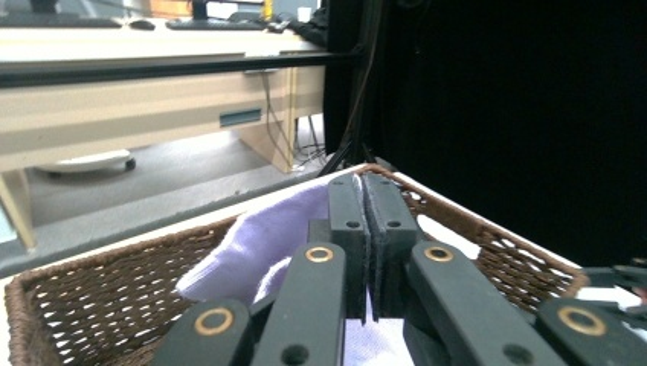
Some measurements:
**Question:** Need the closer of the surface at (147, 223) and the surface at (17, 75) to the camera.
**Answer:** The surface at (17, 75).

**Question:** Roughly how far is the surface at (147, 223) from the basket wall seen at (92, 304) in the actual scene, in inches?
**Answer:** 53.4 inches.

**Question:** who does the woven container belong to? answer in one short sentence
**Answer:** i can't tell who owns it from the photo.

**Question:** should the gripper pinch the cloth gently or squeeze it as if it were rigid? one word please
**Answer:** gently

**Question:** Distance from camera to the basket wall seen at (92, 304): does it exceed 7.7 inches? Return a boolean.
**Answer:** True

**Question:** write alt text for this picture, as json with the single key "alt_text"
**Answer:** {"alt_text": "a dark robot gripper over a brown wicker basket with pale purple cloth in it, with a desk in the background"}

